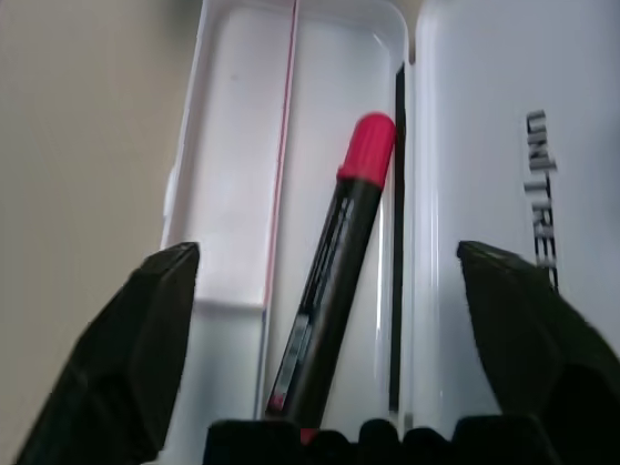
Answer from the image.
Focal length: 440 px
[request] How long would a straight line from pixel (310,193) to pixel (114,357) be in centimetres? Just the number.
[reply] 10.8
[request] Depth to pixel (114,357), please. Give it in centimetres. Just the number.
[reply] 7.3
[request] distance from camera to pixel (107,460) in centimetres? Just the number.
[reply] 7.1
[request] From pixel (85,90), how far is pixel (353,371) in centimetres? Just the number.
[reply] 14.7
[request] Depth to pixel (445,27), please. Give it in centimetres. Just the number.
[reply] 17.4
